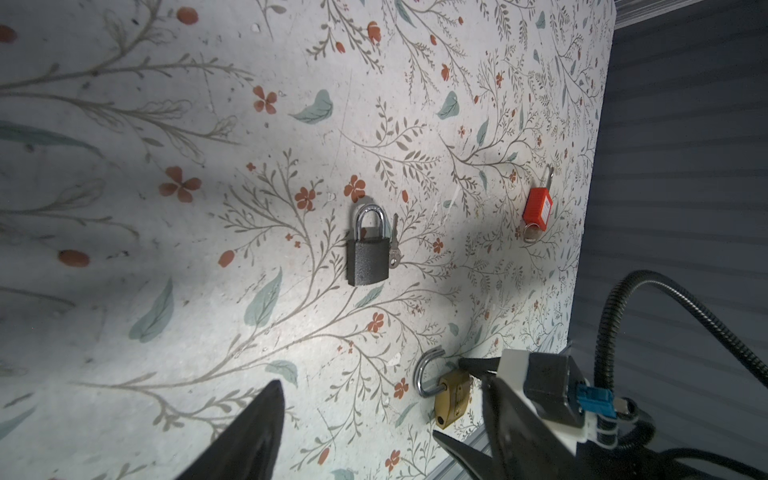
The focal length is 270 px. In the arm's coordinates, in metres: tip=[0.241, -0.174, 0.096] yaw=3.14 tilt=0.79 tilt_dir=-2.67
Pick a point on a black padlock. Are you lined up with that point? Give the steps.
Black padlock: at (368, 259)
Spot straight below the gripper: (282, 319)
Gap right in the image ~ 0.054 m
Gap up in the image ~ 0.028 m
Image right, in the arm's axes = (cos(yaw), sin(yaw)) = (cos(3.14), sin(3.14)) = (-1.000, 0.002)
Image up, in the arm's axes = (-sin(yaw), cos(yaw)) = (-0.002, -1.000)
Move = gap right * image right + gap up * image up = 0.054 * (-1.000, 0.002) + 0.028 * (-0.002, -1.000) = (-0.054, -0.028) m
Target = tip + move = (0.241, -0.174) + (-0.054, -0.028) = (0.187, -0.202) m
Distance to move = sqrt((-0.054)**2 + (-0.028)**2) = 0.061 m
Lined up (within 0.02 m)? 0.061 >= 0.02, so no
